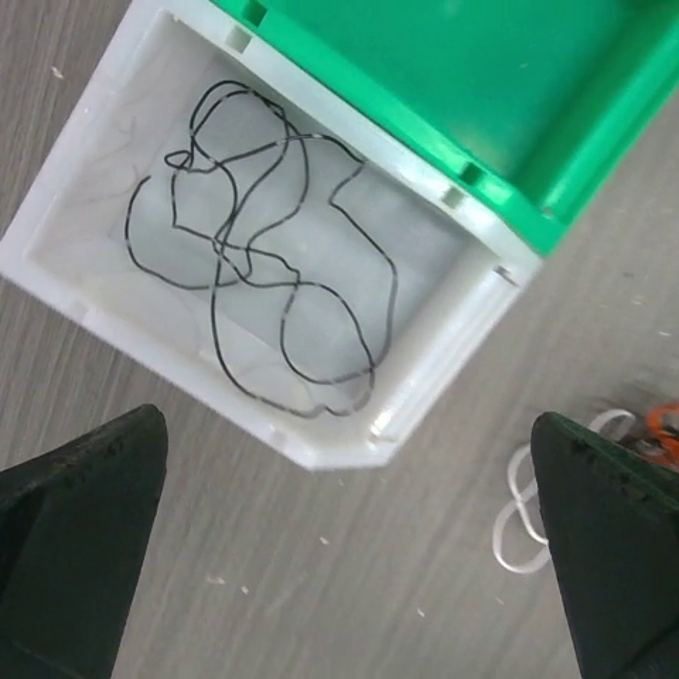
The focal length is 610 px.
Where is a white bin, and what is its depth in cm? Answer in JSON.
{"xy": [183, 48], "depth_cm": 22.5}
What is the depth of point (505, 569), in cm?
34.6
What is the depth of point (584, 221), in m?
0.293
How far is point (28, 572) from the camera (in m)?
0.086
